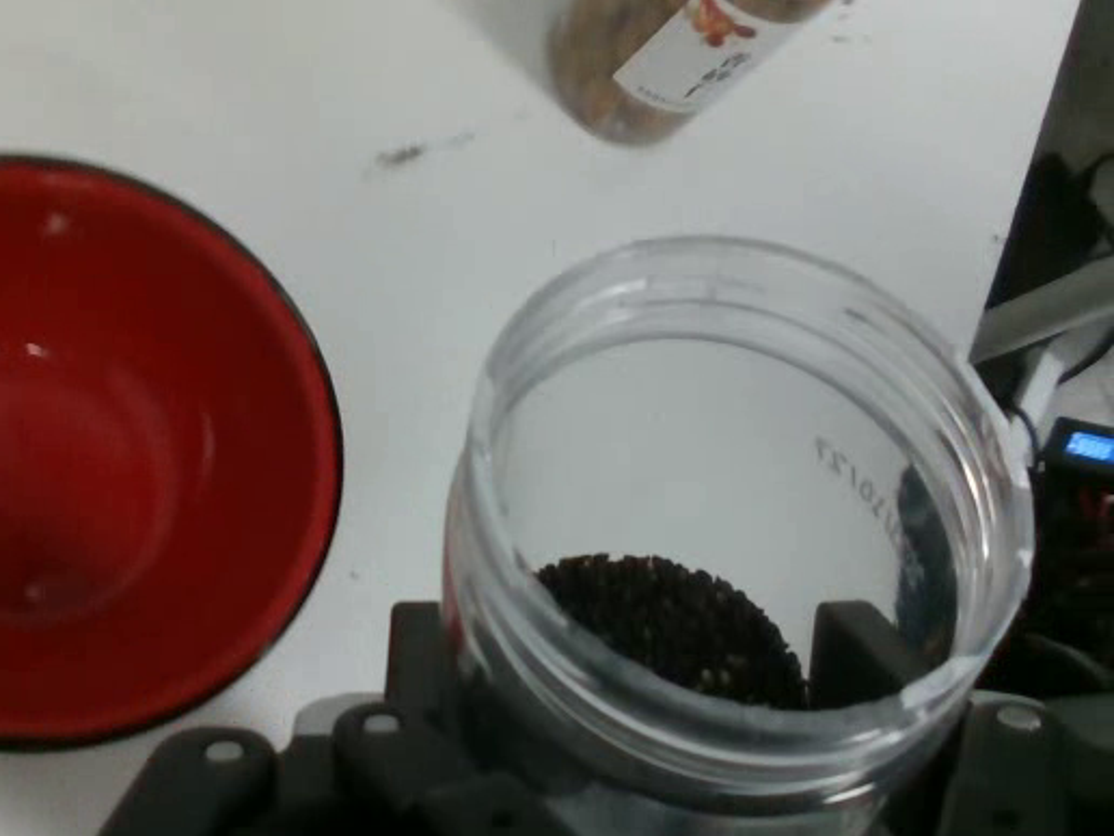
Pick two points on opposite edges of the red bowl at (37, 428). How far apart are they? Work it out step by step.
Real span ~ 15.2 cm
Edge pixels: (36, 158), (36, 746)
Apparent span = 746 - 158 = 588 px
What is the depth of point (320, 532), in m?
0.355
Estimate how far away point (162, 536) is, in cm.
39.4
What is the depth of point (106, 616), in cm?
38.0
